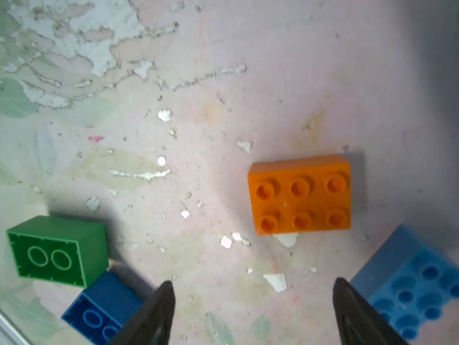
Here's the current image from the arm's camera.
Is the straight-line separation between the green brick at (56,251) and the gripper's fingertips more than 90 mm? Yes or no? yes
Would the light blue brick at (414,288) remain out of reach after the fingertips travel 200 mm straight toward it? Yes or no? no
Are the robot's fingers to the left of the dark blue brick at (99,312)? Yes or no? no
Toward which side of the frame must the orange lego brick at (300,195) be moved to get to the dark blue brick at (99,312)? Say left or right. left
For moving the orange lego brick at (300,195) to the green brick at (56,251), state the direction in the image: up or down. down
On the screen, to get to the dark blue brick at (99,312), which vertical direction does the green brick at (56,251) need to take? down
